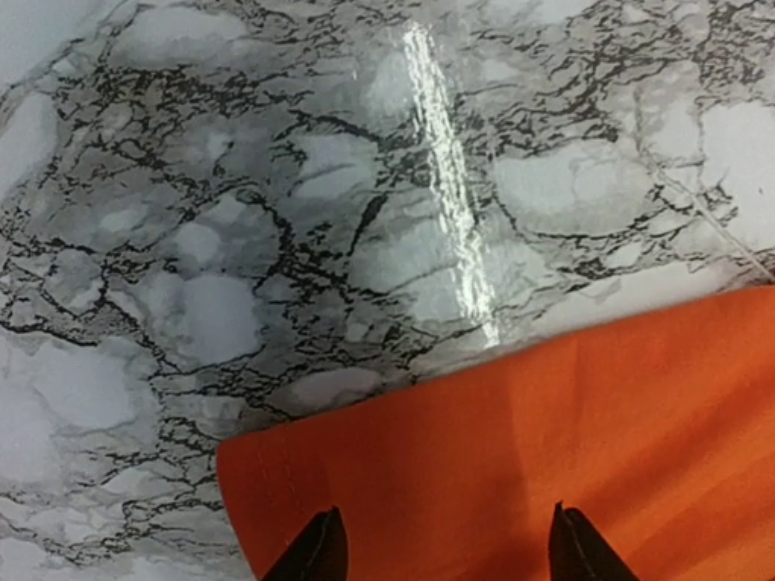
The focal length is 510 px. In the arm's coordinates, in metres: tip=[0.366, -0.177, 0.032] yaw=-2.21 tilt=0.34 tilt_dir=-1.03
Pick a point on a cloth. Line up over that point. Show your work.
Cloth: pixel (731, 434)
Going straight down, the gripper lands at: (435, 479)
Error right in the picture ≈ 0.082 m
Error up in the picture ≈ 0.002 m
Picture right, in the arm's axes = (cos(yaw), sin(yaw)) = (cos(-2.21), sin(-2.21)) = (-0.597, -0.803)
Picture up, in the arm's axes = (-sin(yaw), cos(yaw)) = (0.803, -0.597)
Move = error right · picture right + error up · picture up = 0.082 · (-0.597, -0.803) + 0.002 · (0.803, -0.597) = (-0.047, -0.067) m
New position = tip + move = (0.366, -0.177) + (-0.047, -0.067) = (0.319, -0.244) m
Length of the move = √((-0.047)² + (-0.067)²) = 0.082 m
Lined up before the move (within 0.02 m)? 0.082 ≥ 0.02, so no
